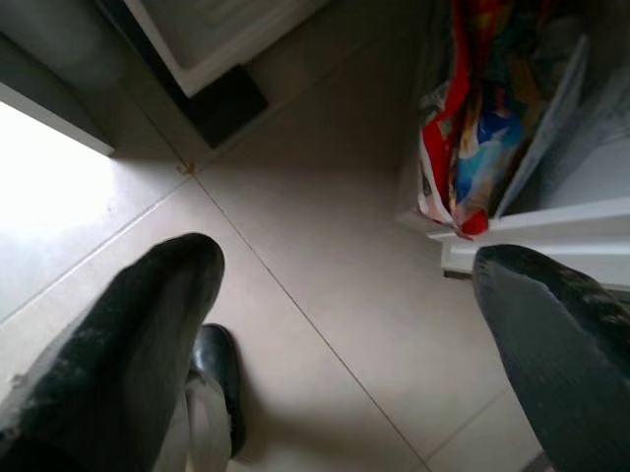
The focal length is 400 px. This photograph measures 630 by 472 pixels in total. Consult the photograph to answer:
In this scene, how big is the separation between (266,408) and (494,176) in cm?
48.0

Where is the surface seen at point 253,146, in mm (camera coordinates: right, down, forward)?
(-101, -139, 646)

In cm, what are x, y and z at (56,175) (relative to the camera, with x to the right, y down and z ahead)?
(-40.9, -8.9, 62.4)

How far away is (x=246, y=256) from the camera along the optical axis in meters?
0.637

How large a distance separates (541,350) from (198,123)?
622mm

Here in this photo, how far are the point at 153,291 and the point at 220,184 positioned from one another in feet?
1.944

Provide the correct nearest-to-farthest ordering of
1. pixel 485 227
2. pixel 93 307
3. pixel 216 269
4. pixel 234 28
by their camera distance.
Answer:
pixel 93 307 < pixel 216 269 < pixel 485 227 < pixel 234 28

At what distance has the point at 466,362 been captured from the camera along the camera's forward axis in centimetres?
65.1

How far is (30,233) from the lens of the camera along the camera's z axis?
24.27 inches

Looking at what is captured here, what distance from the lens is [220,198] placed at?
639mm

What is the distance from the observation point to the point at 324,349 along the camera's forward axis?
0.635 meters

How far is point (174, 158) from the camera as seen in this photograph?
2.091 ft

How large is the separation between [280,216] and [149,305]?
0.581m

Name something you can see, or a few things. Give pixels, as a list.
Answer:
- fridge door (535, 230)

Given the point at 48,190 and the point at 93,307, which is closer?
the point at 93,307

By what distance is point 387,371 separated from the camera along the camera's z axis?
64.0cm

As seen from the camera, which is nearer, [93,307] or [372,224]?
[93,307]

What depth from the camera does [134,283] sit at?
0.068m
